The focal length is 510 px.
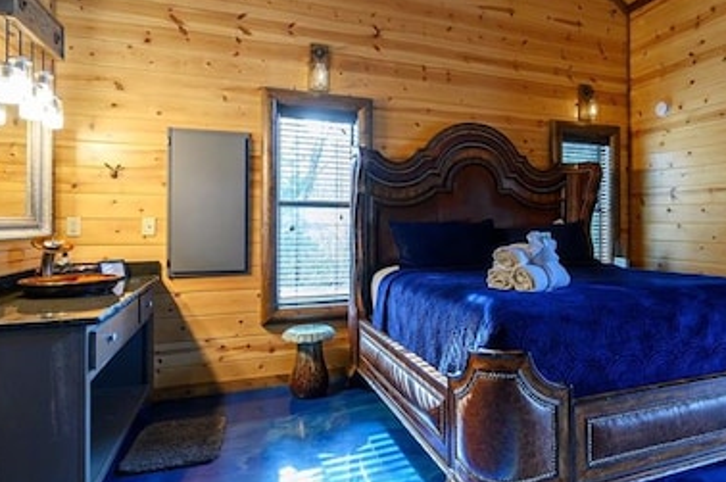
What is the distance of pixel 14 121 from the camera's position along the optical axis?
3.04 meters

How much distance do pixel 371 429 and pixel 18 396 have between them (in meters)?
1.72

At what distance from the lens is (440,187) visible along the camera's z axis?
4.02 meters

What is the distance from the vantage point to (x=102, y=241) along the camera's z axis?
12.2ft

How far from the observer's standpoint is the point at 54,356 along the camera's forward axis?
7.08ft

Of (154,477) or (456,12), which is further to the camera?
(456,12)

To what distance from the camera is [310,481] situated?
2.56 metres

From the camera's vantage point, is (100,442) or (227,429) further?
(227,429)

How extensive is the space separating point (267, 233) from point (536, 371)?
2.49m

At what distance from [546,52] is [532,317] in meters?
3.40

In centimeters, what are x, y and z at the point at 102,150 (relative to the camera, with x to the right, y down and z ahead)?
(-166, -61, 371)

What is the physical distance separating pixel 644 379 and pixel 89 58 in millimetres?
3819

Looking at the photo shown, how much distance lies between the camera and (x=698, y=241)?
3.98 m

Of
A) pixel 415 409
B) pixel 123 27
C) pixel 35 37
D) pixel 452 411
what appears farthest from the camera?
pixel 123 27

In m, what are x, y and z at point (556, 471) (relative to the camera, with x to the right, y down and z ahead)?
(0.74, 0.87, 1.86)

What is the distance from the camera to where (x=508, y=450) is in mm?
1823

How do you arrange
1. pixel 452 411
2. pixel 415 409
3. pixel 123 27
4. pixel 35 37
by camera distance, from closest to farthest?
pixel 452 411, pixel 415 409, pixel 35 37, pixel 123 27

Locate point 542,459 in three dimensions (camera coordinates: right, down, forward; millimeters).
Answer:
(677, 811, 1841)

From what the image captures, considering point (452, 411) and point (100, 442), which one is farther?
point (100, 442)

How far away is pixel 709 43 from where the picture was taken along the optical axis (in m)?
3.82

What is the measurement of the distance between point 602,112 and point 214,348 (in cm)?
398

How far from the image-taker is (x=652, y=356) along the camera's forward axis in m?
2.01

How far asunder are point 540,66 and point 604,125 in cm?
87
